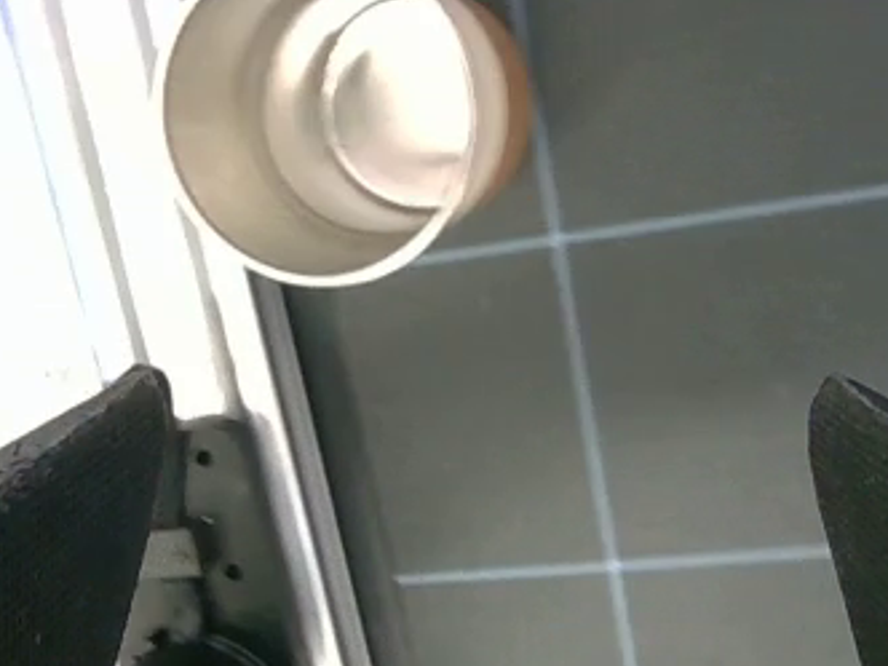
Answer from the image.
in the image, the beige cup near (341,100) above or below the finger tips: above
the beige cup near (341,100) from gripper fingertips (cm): 18.8
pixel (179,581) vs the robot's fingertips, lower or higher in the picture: lower
